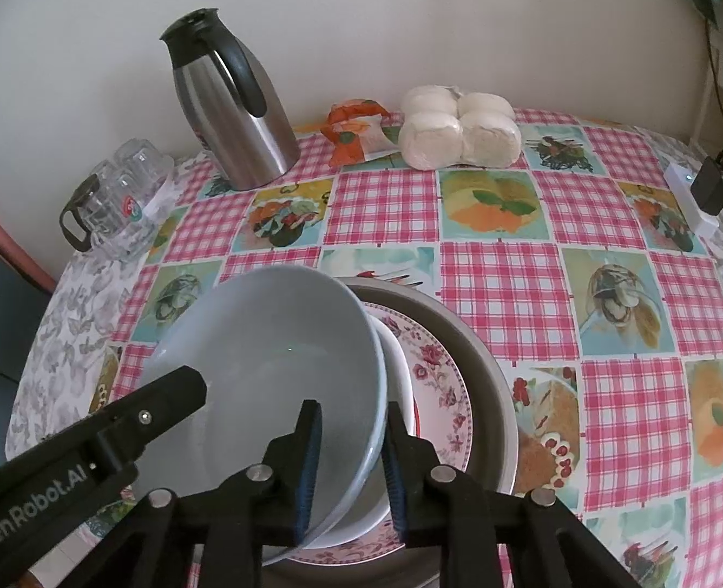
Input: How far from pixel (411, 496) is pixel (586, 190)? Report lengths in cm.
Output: Somewhere around 40.6 cm.
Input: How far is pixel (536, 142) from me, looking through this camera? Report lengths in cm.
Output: It's 39.0 cm away.
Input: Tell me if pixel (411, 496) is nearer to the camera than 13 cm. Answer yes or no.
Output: yes
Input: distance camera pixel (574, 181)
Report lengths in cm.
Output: Depth: 33.5 cm.
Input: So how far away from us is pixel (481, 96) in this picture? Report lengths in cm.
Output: 34.3 cm from the camera.
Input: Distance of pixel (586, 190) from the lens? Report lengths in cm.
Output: Somewhere near 32.2 cm.
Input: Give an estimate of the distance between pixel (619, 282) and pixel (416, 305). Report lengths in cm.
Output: That's roughly 22.0 cm.
